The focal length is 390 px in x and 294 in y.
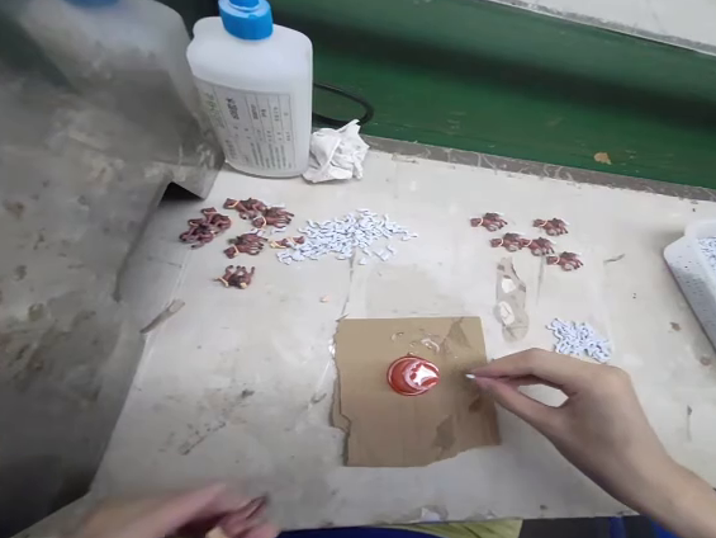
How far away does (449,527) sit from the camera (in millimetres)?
416

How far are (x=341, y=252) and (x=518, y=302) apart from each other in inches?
6.95

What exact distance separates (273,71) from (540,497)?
0.435 m

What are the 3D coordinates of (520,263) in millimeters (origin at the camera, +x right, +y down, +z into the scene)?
(162, -7, 375)

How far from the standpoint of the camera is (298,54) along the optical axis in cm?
24.8

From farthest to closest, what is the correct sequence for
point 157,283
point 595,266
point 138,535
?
1. point 595,266
2. point 157,283
3. point 138,535

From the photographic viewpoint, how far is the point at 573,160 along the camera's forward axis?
0.452 metres

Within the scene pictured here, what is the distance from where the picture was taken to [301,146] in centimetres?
33.7

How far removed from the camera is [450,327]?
1.109 feet

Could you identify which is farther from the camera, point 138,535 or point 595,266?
point 595,266

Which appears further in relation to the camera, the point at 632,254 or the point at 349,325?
the point at 632,254

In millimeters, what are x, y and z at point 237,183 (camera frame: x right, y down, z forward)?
(-108, -102, 371)

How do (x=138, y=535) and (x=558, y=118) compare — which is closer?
(x=138, y=535)

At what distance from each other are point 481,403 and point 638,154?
1.528ft

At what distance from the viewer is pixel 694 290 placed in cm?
37.3

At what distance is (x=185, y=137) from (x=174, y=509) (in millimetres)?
274

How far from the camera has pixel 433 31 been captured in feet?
1.686

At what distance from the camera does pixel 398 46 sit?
49.1cm

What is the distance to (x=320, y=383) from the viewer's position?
1.012ft

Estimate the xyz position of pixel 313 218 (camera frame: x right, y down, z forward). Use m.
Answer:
(-0.039, -0.060, 0.363)

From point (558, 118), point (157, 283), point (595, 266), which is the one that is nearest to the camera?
point (157, 283)

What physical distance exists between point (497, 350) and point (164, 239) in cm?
30.3

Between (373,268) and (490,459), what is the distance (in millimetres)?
219
